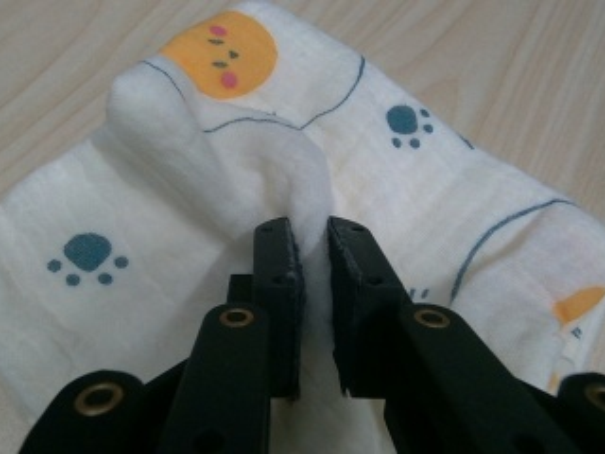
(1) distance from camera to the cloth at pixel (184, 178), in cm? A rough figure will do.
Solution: 10 cm
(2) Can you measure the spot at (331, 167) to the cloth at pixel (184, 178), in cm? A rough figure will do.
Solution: 4 cm
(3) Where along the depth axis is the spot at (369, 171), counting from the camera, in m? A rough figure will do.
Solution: 0.11 m
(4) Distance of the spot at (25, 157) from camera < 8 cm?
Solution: No
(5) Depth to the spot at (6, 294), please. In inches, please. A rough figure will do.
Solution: 3 in
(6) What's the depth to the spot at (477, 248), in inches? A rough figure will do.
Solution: 4 in
